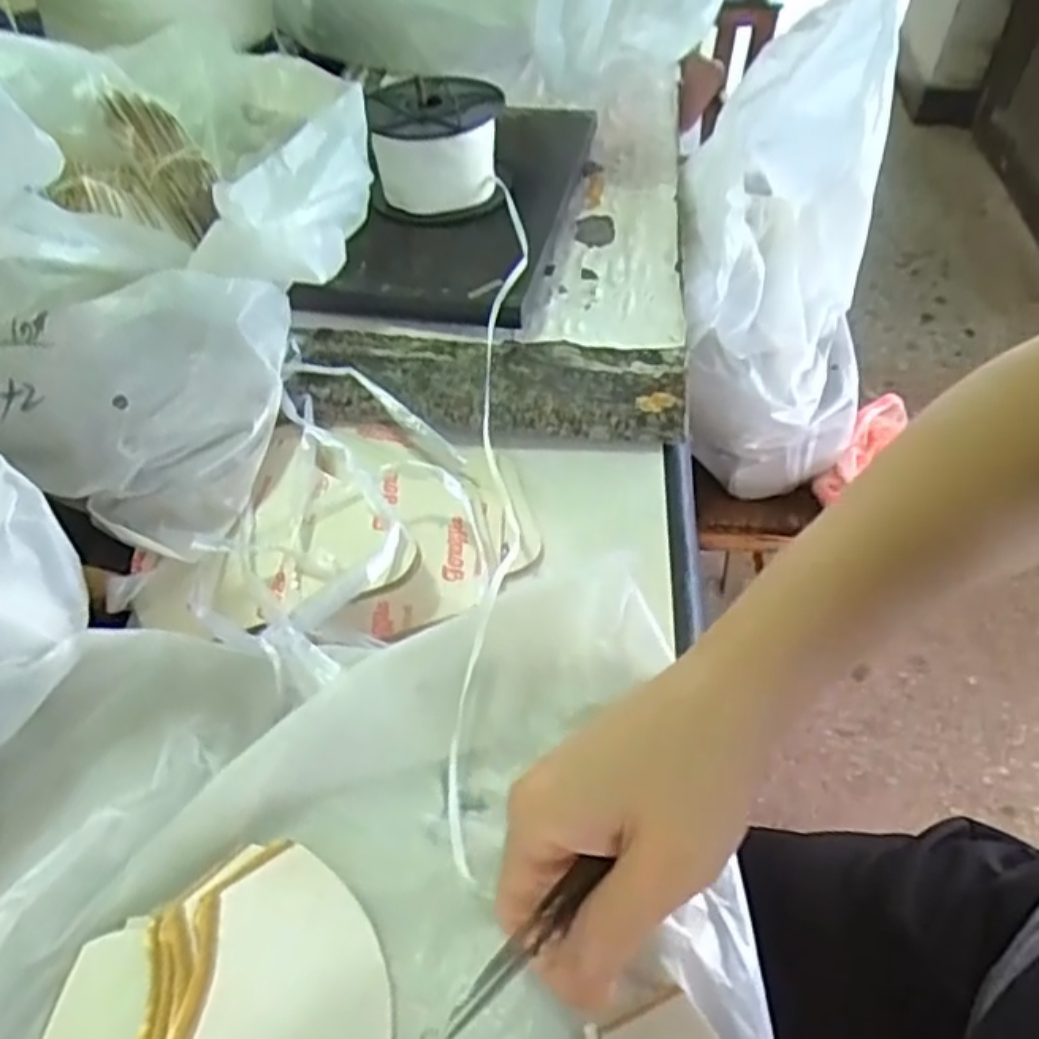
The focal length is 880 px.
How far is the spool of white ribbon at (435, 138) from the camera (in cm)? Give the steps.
Edge pixels: (435, 77), (435, 216)
Real span ≈ 9.4 cm
Span in the image = 216 − 77 = 139 px
Distance = focal length × real span ÷ span in the image = 880 × 9.4 ÷ 139 = 59.5 cm
